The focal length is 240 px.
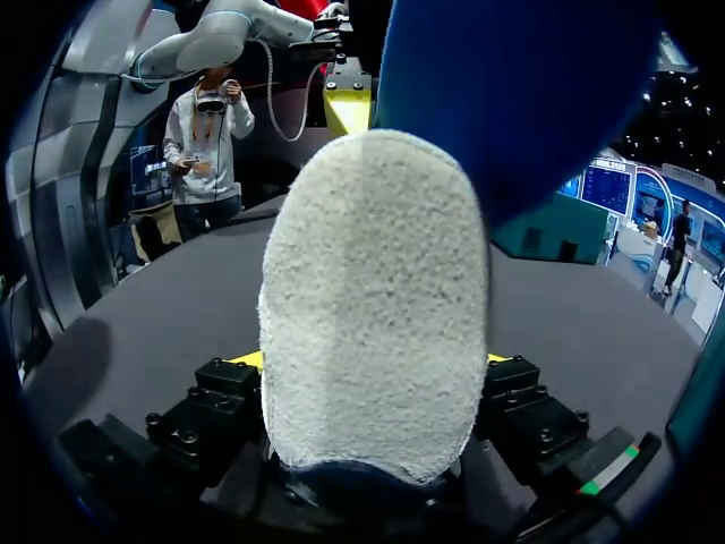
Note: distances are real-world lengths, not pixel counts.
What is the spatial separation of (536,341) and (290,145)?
268.9cm

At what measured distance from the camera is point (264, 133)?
2.233 metres

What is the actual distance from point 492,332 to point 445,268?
0.618 ft

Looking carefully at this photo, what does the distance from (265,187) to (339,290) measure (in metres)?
2.760

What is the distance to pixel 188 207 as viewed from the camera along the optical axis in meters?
0.962

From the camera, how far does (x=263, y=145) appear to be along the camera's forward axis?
227.7 centimetres

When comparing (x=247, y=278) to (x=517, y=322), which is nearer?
(x=517, y=322)

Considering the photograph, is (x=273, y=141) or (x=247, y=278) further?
(x=273, y=141)

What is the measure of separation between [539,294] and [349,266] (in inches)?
12.78

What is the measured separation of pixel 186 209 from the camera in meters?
0.958

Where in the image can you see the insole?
(522, 91)

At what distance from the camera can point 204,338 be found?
0.528 ft

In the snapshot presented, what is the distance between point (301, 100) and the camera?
2.144m

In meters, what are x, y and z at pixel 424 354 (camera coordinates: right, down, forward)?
(0.013, 0.020, 0.047)

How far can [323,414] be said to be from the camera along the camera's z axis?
0.149ft

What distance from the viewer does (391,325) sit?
0.048 meters

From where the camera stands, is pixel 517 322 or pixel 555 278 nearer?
pixel 517 322

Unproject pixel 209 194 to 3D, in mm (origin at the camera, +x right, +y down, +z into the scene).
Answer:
(-797, -344, 1004)
